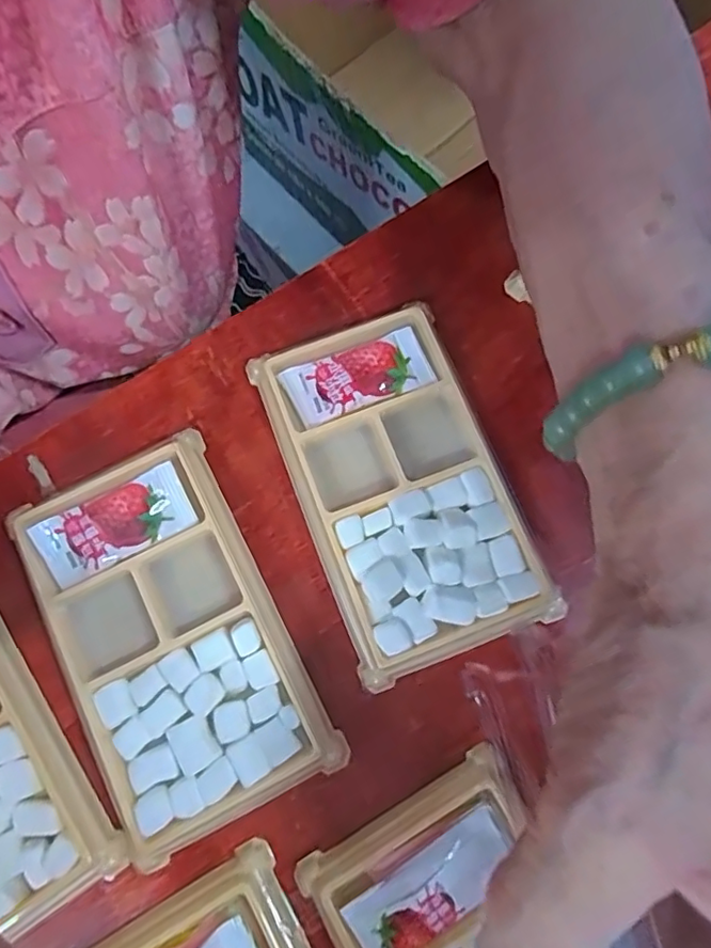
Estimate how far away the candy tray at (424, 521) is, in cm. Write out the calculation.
Edges: (339, 330), (465, 650)
True size ≈ 13.3 cm
Apparent size = √((465 - 339)² + (650 - 330)²) = 344 px
Focal length ≈ 600 px
Depth = focal length · true size / apparent size = 600 · 13.3 / 344 = 23.2 cm
